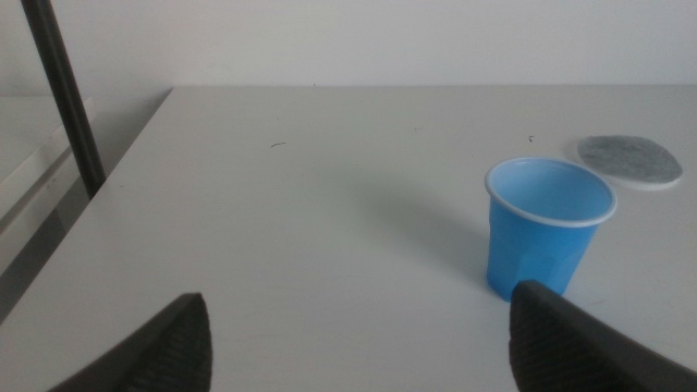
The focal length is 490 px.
the cup z-depth (centimeters): 33
the cup left or right of hand: right
